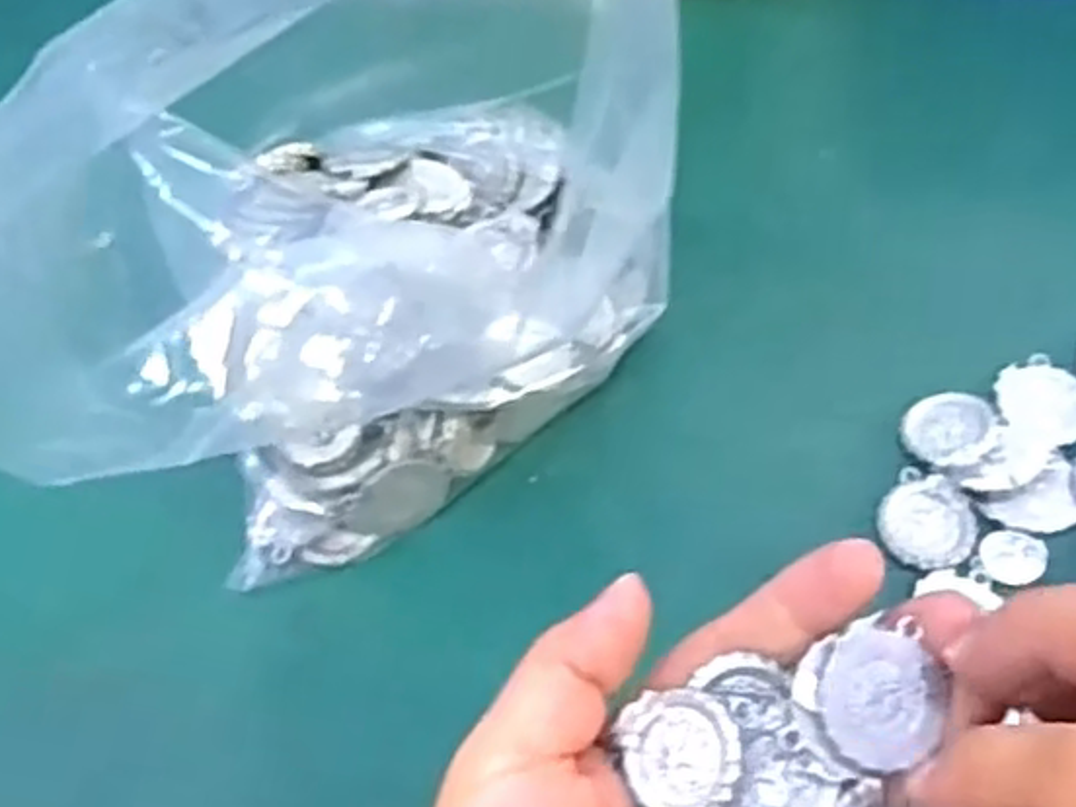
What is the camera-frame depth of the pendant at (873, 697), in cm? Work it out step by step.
Edges: (882, 617), (882, 778)
Physical size across the line of sight ≈ 3.4 cm
Apparent size = 778 − 617 = 161 px
Focal length ≈ 1190 px
Distance from the camera = focal length × physical size ÷ apparent size = 1190 × 3.4 ÷ 161 = 25.1 cm
